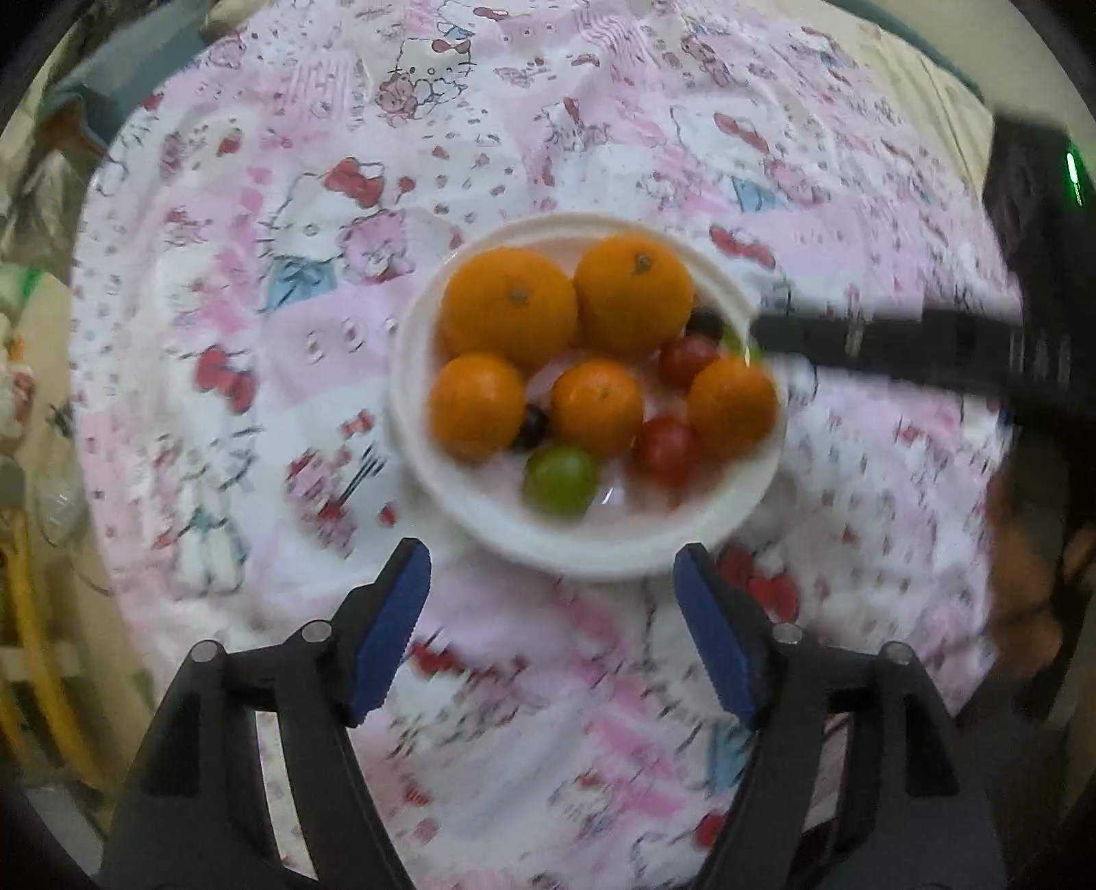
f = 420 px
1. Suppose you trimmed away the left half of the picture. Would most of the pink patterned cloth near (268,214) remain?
no
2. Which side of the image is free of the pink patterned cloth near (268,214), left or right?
right
